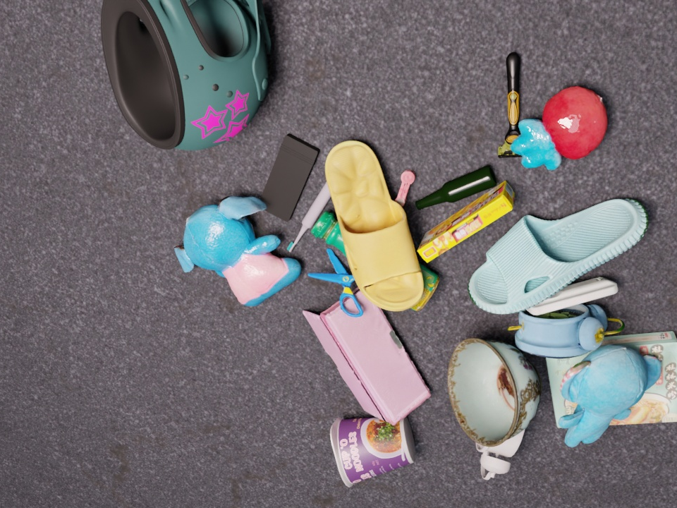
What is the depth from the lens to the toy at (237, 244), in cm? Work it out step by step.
Opposite edges: (205, 205), (261, 302)
Actual size parallel to the image plane ~ 18.3 cm
Size in pixels = sqrt((261 - 205)**2 + (302 - 205)**2) = 112 px
Focal length ~ 650 px
Depth = focal length * actual size / size in pixels = 650 * 18.3 / 112 = 106.2 cm
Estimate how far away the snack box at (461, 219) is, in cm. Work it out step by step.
Opposite edges: (418, 253), (513, 191)
Actual size parallel to the image plane ~ 16.6 cm
Size in pixels = sqrt((513 - 418)**2 + (253 - 191)**2) = 113 px
Depth = focal length * actual size / size in pixels = 650 * 16.6 / 113 = 95.5 cm
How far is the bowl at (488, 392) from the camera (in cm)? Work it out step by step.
Opposite edges: (492, 341), (492, 446)
Actual size parallel to the image plane ~ 15.9 cm
Size in pixels = 446 - 341 = 105 px
Depth = focal length * actual size / size in pixels = 650 * 15.9 / 105 = 98.4 cm
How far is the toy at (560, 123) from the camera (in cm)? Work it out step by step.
Opposite edges: (521, 162), (602, 100)
Actual size parallel to the image plane ~ 13.8 cm
Size in pixels = sqrt((602 - 521)**2 + (162 - 100)**2) = 102 px
Depth = focal length * actual size / size in pixels = 650 * 13.8 / 102 = 87.9 cm
